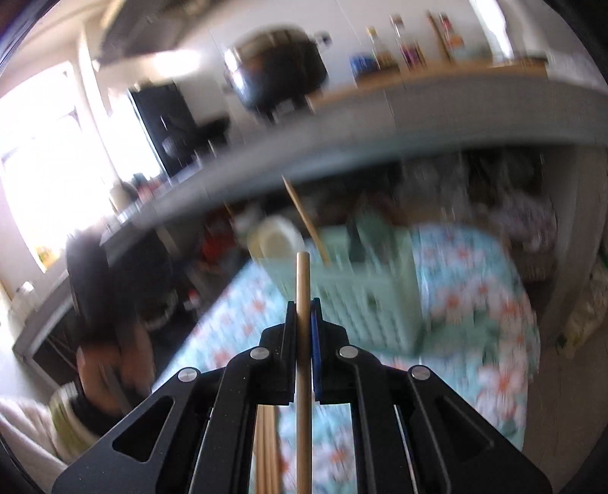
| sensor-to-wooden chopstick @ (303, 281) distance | 0.119m. |
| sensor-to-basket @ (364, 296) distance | 0.217m. |
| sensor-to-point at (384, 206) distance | 0.650m. |
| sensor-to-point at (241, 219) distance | 0.916m. |
